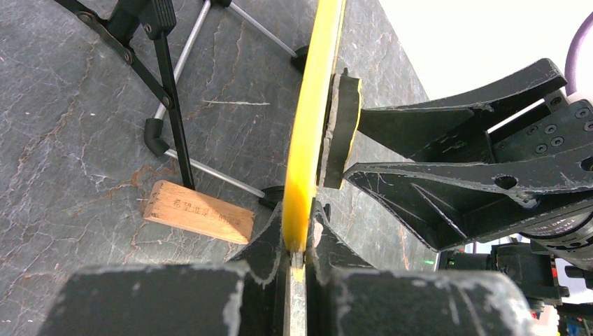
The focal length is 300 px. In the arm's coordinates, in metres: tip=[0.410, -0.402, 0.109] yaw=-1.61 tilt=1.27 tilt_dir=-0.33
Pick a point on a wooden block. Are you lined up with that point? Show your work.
Wooden block: pixel (180, 208)
Spot straight below the gripper: (215, 220)
Gap right in the picture ≈ -0.026 m
Gap up in the picture ≈ 0.006 m
Picture right, in the arm's axes = (cos(yaw), sin(yaw)) = (cos(-1.61), sin(-1.61)) = (-0.039, -0.999)
Picture up, in the arm's axes = (-sin(yaw), cos(yaw)) = (0.999, -0.039)
Move = gap right × picture right + gap up × picture up = -0.026 × (-0.039, -0.999) + 0.006 × (0.999, -0.039) = (0.007, 0.026) m
Target = tip + move = (0.410, -0.402) + (0.007, 0.026) = (0.417, -0.376) m
Distance to move = √(0.007² + 0.026²) = 0.027 m
Lined up (within 0.02 m)? 0.027 ≥ 0.02, so no
